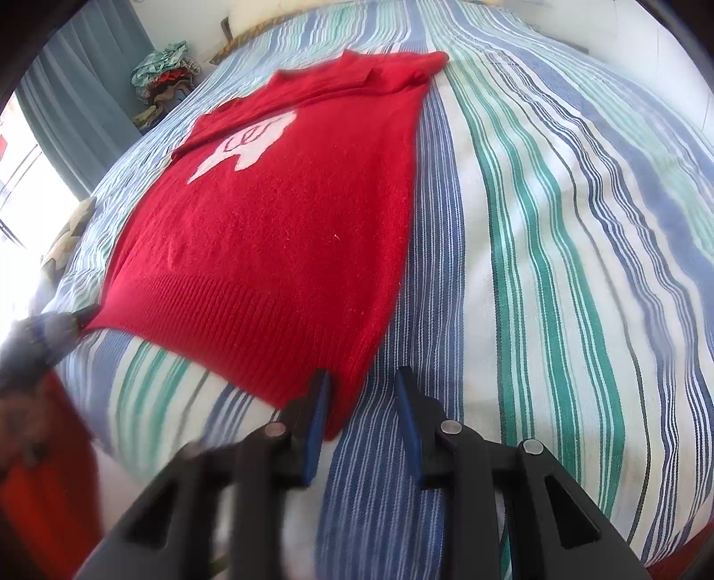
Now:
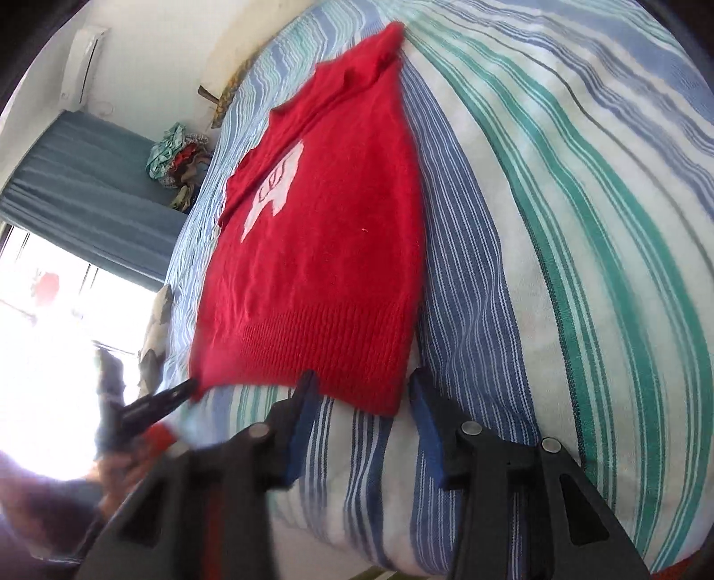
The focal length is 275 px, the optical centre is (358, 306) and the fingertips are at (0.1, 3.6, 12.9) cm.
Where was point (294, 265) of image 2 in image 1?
[244, 234]
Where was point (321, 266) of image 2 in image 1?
[277, 251]
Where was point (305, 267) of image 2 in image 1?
[256, 241]
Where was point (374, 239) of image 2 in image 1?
[344, 252]
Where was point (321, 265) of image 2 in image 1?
[277, 249]
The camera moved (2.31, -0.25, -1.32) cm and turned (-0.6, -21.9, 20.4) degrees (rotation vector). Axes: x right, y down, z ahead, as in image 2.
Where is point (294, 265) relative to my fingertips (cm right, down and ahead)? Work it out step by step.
Same point in image 1: (244, 234)
Lens distortion: too large to triangulate
Estimated depth ≈ 18.4 cm
Right of the camera = (x − centre x) × depth ÷ focal length = (294 − 358) × 18.4 ÷ 275 = -4.3 cm
Down from the camera = (y − centre y) × depth ÷ focal length = (265 − 306) × 18.4 ÷ 275 = -2.7 cm
From the fingertips = (right, down, depth) − fingertips = (-4.3, -2.7, 18.4) − (0.1, 3.6, 12.9) = (-4.4, -6.3, 5.5) cm
Between the fingers? no
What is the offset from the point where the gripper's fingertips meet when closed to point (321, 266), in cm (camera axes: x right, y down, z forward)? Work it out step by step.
Same point in image 1: (277, 251)
Lens distortion: too large to triangulate
Estimated depth ≈ 16.4 cm
Right of the camera = (x − centre x) × depth ÷ focal length = (321 − 358) × 16.4 ÷ 275 = -2.2 cm
Down from the camera = (y − centre y) × depth ÷ focal length = (266 − 306) × 16.4 ÷ 275 = -2.4 cm
From the fingertips = (right, down, depth) − fingertips = (-2.2, -2.4, 16.4) − (0.1, 3.6, 12.9) = (-2.3, -6.0, 3.5) cm
Between the fingers? no
